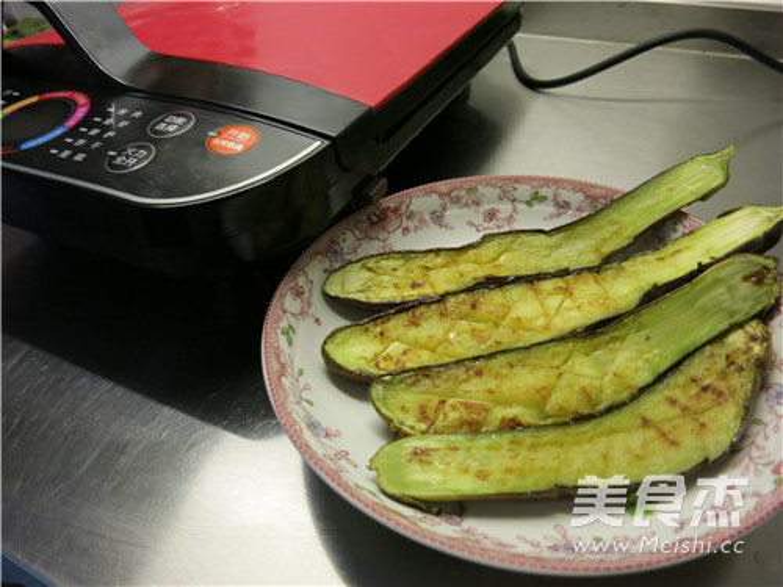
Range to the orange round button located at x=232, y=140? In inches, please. 14.5
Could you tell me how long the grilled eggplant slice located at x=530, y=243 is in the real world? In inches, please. 7.5
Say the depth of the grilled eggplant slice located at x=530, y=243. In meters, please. 0.414
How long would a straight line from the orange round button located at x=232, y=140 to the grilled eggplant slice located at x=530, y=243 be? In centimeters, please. 14.5
